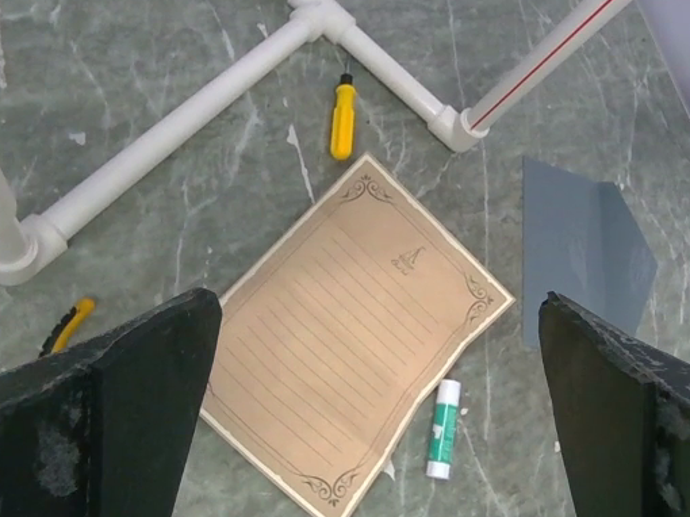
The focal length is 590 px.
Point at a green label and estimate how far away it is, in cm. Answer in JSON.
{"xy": [443, 412], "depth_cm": 50.2}
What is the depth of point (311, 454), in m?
0.458
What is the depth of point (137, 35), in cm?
51.6
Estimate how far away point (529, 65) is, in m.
0.493
